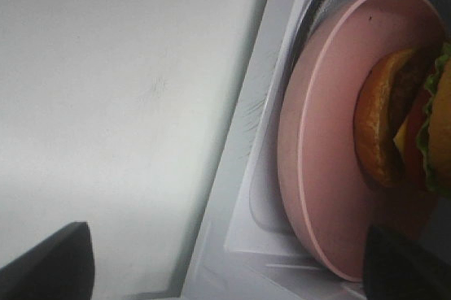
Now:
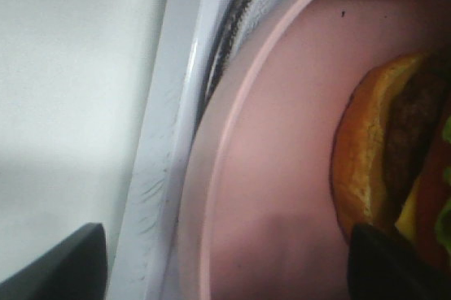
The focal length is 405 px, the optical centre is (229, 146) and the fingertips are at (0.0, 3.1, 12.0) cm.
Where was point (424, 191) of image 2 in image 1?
[411, 119]
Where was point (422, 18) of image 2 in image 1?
[417, 23]
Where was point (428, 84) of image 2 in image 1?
[418, 63]
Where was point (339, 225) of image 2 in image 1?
[355, 154]
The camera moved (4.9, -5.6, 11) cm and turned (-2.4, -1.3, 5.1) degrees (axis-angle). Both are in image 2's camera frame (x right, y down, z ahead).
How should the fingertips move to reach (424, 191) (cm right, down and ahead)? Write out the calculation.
In image 1: (411, 119)
Lens distortion: small
Without the rotation = (411, 119) rotated by (2.4, 1.3, -5.1) degrees = (419, 85)
Shift in y = 85 − 191 = -106 px
Pixels from centre = 85 − 146 = -61 px
Depth = (focal length × move down − pixels from centre × move ahead) / shift = (405 × (-5.6) − (-61) × 11) / (-106) = (-2268 − (-671)) / (-106) = -1597 / (-106) = 15.1 cm
Right of the camera = (x − centre x) × depth / focal length = (424 − 229) × 15.1 / 405 = 7.3 cm
Down from the camera = (y − centre y) × depth / focal length = (191 − 146) × 15.1 / 405 = 1.7 cm
From the fingertips = (right, down, depth) − fingertips = (7.3, 1.7, 15.1) − (0.0, 3.1, 12.0) = (7.3, -1.4, 3.1) cm
Would the fingertips close on that exact spot? no
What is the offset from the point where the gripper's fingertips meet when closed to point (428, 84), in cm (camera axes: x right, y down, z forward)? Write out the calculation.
In image 1: (418, 63)
Lens distortion: small
Without the rotation = (418, 63) rotated by (2.4, 1.3, -5.1) degrees = (422, 27)
Shift in y = 27 − 84 = -57 px
Pixels from centre = 27 − 146 = -119 px
Depth = (focal length × move down − pixels from centre × move ahead) / shift = (405 × (-5.6) − (-119) × 11) / (-57) = (-2268 − (-1309)) / (-57) = -959 / (-57) = 16.8 cm
Right of the camera = (x − centre x) × depth / focal length = (428 − 229) × 16.8 / 405 = 8.3 cm
Down from the camera = (y − centre y) × depth / focal length = (84 − 146) × 16.8 / 405 = -2.6 cm
From the fingertips = (right, down, depth) − fingertips = (8.3, -2.6, 16.8) − (0.0, 3.1, 12.0) = (8.3, -5.7, 4.8) cm
Would the fingertips close on that exact spot? no
